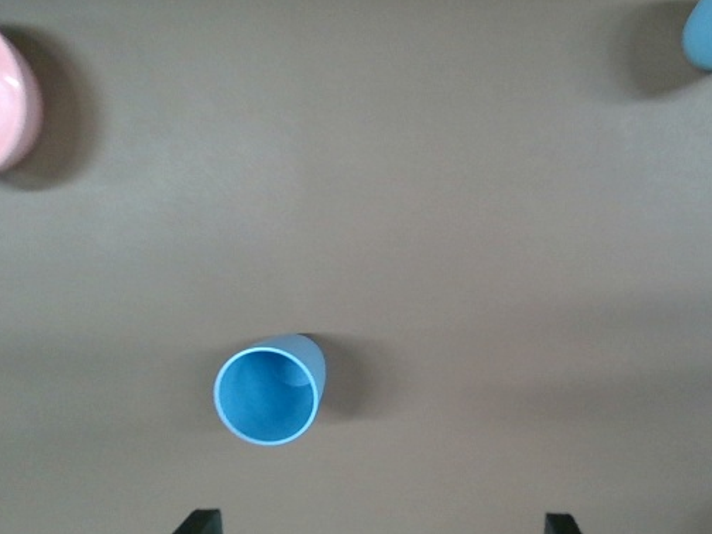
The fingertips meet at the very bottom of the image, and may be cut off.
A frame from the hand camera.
Looking at this frame, how far are the fingertips from the cup at pixel x=269, y=387 (m)? No need to be exact. Number only. 0.35
